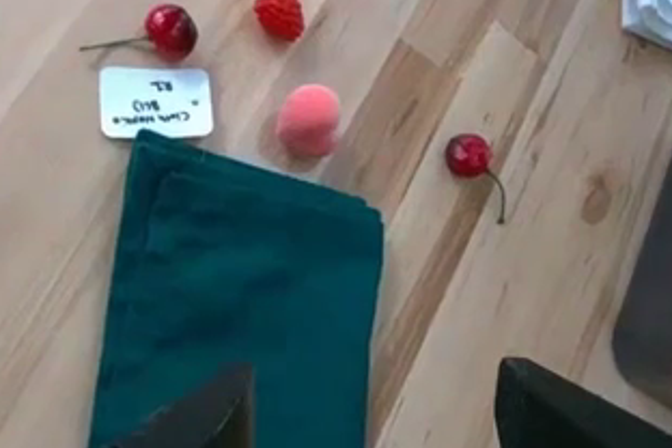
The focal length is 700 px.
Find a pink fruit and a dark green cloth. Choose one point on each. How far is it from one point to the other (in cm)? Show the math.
Pink fruit: pixel (311, 117), depth ~ 32.5 cm
Dark green cloth: pixel (257, 278), depth ~ 32.1 cm
Gap in the image plane ~ 7.9 cm
Depth gap = 32.5 - 32.1 = 0.4 cm
Distance = sqrt(gap in the image plane**2 + depth gap**2) = sqrt(7.9**2 + 0.4**2) = 7.9 cm
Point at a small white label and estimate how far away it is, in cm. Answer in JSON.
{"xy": [156, 98], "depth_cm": 32.4}
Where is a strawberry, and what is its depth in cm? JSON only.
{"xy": [276, 16], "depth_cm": 33.8}
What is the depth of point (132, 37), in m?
0.326
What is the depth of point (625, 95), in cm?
43.9
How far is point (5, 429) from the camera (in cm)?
28.2
